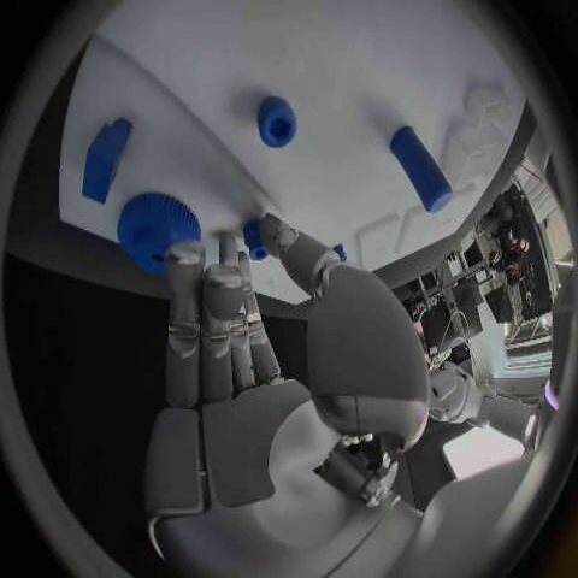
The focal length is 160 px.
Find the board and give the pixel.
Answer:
[361, 71]

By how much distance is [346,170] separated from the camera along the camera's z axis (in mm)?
95

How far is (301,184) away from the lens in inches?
3.98

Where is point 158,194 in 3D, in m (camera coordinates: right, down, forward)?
(-0.076, -0.046, 0.075)

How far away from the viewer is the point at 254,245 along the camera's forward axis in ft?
0.376

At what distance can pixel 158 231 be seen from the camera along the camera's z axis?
0.080 meters

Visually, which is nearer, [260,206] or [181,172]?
[181,172]

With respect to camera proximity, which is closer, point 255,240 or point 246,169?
point 246,169

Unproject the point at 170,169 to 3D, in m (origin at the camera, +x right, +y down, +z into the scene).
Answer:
(-0.062, -0.052, 0.067)

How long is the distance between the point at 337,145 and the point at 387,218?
10.7 centimetres

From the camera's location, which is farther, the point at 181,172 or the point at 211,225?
the point at 211,225

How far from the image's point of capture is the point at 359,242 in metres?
0.176

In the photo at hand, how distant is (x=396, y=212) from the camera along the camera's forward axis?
0.143 m

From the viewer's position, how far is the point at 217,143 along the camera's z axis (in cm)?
6.6

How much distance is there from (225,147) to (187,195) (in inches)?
1.44

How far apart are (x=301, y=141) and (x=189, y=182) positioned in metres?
0.066

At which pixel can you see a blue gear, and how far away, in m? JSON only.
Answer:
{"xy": [159, 225], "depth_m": 0.079}

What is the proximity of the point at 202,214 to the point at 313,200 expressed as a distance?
8.2 cm

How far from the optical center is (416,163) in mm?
65
